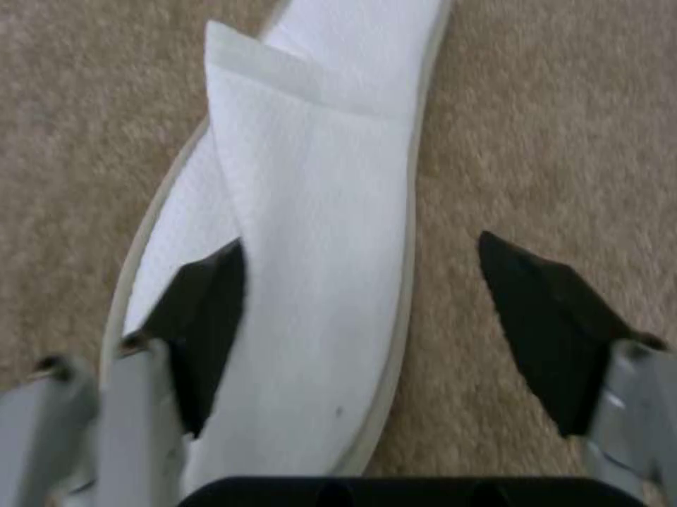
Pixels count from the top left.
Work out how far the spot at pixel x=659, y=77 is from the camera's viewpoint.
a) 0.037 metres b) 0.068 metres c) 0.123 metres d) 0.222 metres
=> d
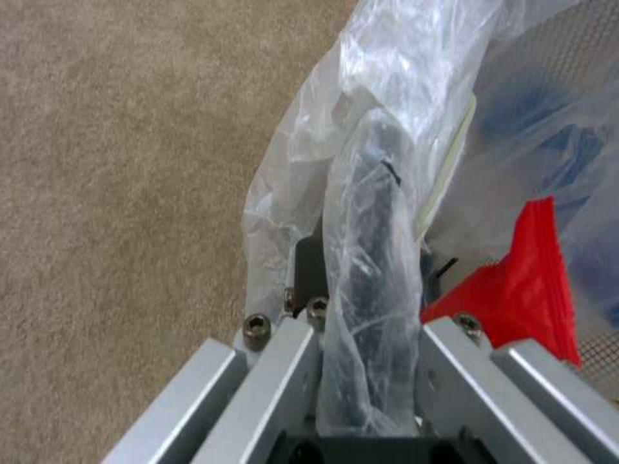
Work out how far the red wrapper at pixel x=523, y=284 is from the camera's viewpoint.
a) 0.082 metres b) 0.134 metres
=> b
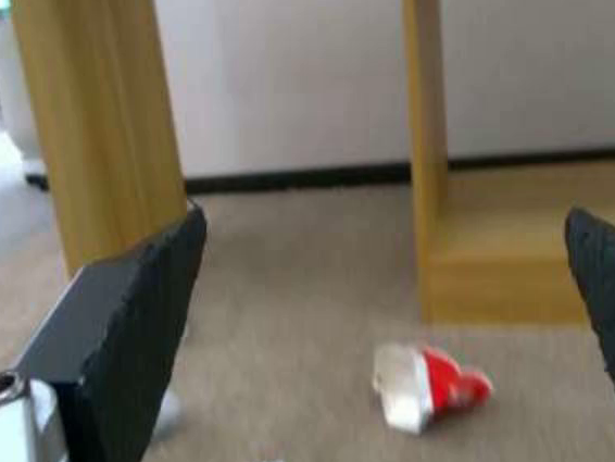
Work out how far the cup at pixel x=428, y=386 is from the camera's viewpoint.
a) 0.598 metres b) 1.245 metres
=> a
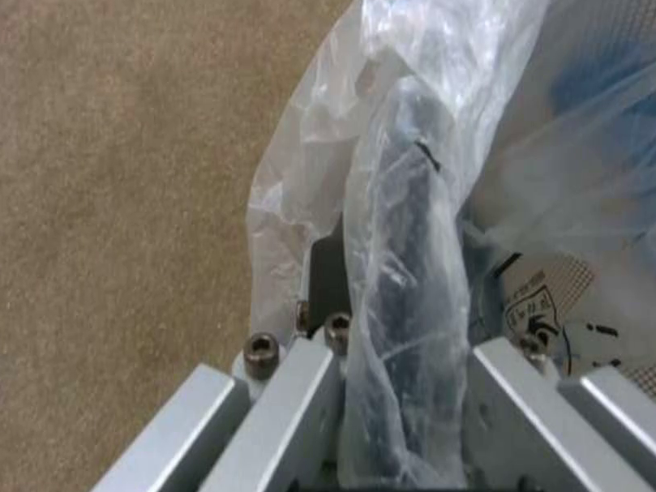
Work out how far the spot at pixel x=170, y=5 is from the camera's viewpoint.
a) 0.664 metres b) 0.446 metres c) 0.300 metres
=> b
